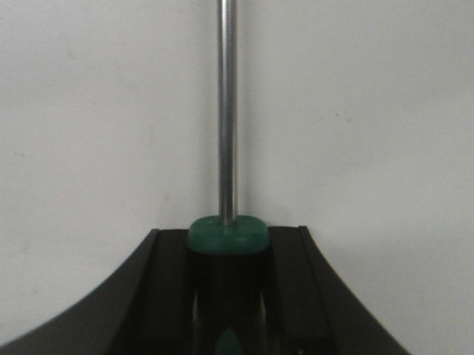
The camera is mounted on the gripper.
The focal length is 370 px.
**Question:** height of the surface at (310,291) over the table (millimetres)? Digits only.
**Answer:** 43

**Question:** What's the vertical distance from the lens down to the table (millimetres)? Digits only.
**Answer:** 118

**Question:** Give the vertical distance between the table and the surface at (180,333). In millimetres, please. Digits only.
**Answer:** 52

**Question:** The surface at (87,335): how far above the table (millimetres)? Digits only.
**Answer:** 60

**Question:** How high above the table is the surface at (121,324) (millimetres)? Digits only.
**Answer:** 58

